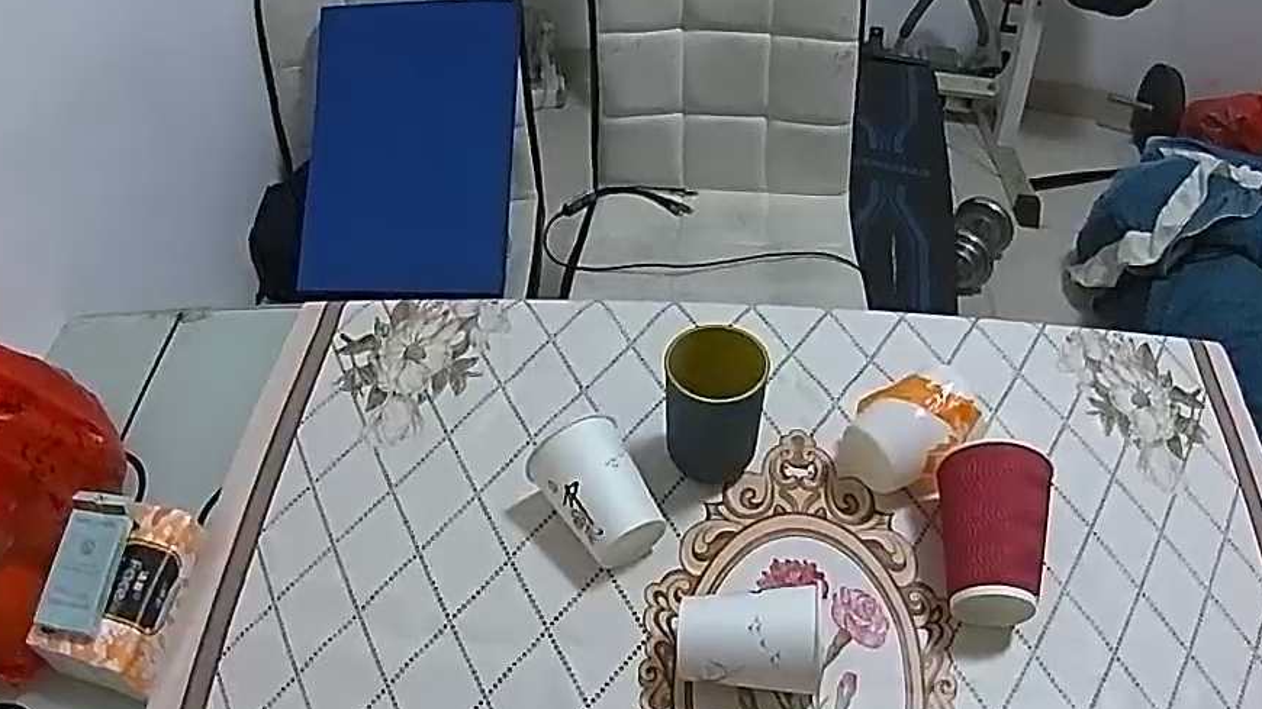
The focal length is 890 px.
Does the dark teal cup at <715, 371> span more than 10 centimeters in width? No
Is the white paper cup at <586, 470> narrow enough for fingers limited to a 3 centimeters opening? No
